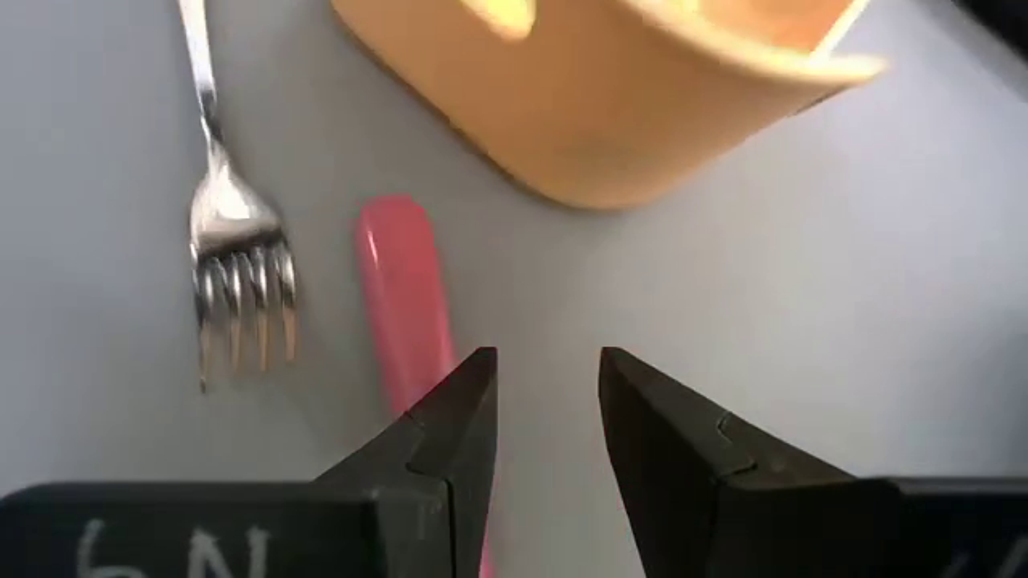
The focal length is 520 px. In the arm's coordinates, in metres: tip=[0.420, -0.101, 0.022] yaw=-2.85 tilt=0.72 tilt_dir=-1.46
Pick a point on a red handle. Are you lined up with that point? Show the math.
Red handle: pixel (402, 289)
Spot straight below the gripper: (538, 392)
Error right in the picture: about -0.035 m
Error up in the picture: about 0.023 m
Picture right, in the arm's axes = (cos(yaw), sin(yaw)) = (cos(-2.85), sin(-2.85)) = (-0.958, -0.287)
Picture up, in the arm's axes = (-sin(yaw), cos(yaw)) = (0.287, -0.958)
Move = error right * picture right + error up * picture up = -0.035 * (-0.958, -0.287) + 0.023 * (0.287, -0.958) = (0.040, -0.012) m
Goal = tip + move = (0.420, -0.101) + (0.040, -0.012) = (0.460, -0.113) m
Length of the move = sqrt(0.040^2 + (-0.012)^2) = 0.042 m
Lined up (within 0.02 m)? 0.042 >= 0.02, so no
